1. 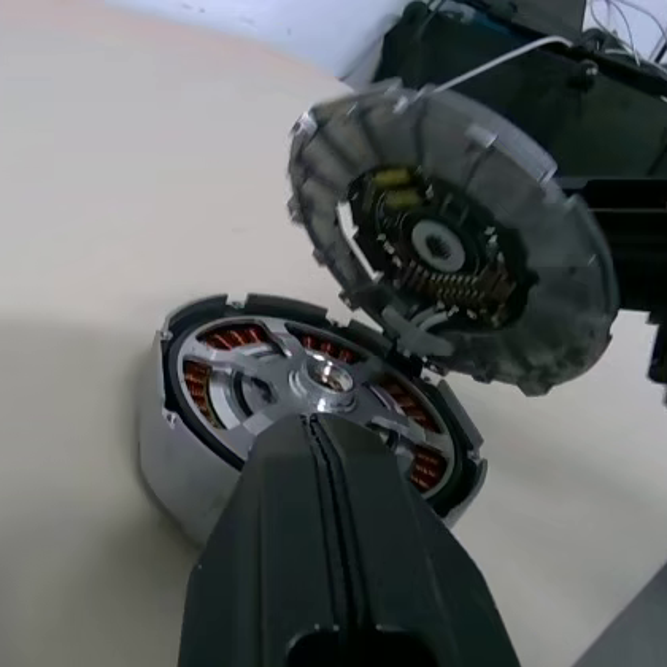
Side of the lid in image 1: right.
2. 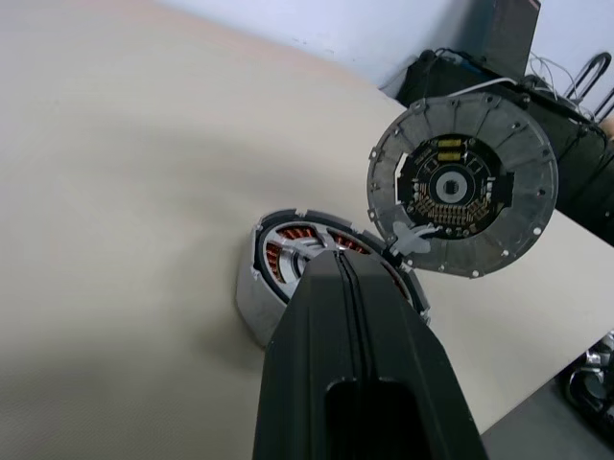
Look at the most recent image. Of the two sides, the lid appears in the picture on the right.
